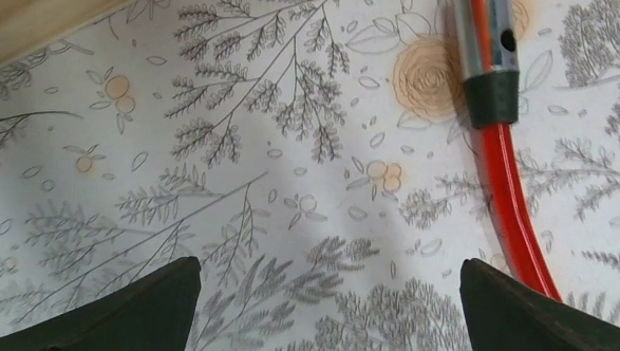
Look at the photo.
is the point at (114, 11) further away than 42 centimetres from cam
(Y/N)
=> N.
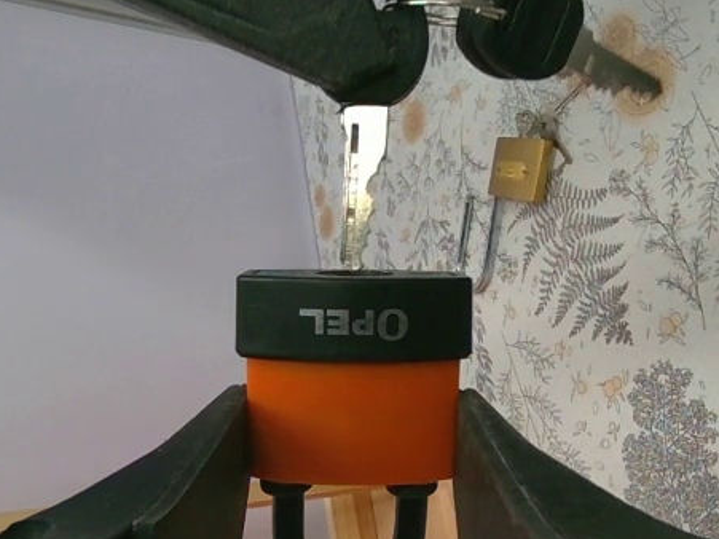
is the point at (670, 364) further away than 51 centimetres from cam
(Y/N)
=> N.
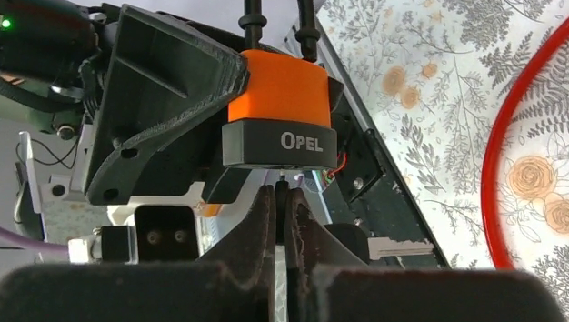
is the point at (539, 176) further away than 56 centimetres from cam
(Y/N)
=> N.
